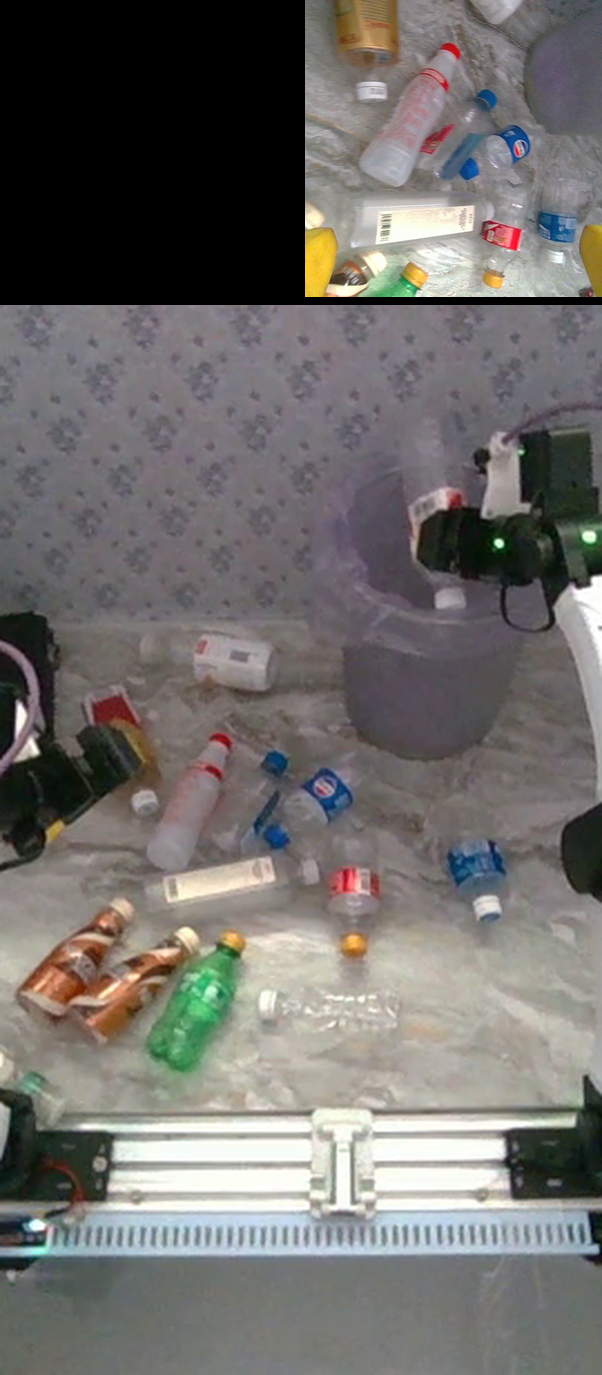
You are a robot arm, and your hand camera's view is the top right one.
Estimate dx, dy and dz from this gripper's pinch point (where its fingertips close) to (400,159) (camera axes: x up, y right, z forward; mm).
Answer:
(24, -55, 156)

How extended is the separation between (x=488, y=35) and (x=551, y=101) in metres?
0.156

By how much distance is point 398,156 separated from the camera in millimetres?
248

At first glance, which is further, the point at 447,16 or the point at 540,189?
the point at 540,189

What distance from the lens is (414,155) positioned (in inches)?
10.36

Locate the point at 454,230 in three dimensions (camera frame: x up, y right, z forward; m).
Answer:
(-0.100, 0.001, 0.294)

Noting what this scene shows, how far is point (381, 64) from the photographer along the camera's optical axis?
0.258m

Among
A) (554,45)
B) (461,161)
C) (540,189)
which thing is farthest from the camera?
(540,189)

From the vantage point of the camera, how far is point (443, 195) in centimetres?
31.1

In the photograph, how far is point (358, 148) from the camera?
286 mm

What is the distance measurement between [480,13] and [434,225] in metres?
0.340

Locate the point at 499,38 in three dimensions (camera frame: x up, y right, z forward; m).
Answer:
(0.192, 0.080, 0.423)

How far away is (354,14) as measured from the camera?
0.226 meters

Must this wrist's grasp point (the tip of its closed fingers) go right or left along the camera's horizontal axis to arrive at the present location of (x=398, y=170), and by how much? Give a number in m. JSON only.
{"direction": "left", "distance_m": 0.057}

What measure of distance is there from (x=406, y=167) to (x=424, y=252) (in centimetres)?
14.9

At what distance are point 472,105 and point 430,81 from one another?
67 mm

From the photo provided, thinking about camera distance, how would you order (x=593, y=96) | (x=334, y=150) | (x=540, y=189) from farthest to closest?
1. (x=540, y=189)
2. (x=593, y=96)
3. (x=334, y=150)

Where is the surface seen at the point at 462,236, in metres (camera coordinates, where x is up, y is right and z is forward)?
(-0.111, 0.011, 0.306)

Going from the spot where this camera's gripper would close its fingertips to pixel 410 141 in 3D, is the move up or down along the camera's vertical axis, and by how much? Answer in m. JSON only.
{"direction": "up", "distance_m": 0.043}

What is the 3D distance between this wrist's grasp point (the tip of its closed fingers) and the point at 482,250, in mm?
337

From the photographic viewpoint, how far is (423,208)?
10.68 inches

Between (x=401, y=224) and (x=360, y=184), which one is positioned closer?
(x=401, y=224)

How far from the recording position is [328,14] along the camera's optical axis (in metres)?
0.267

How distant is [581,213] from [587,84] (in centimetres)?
35.6

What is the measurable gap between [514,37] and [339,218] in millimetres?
411

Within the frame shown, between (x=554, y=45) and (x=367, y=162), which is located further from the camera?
(x=554, y=45)

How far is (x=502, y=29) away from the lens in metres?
0.428
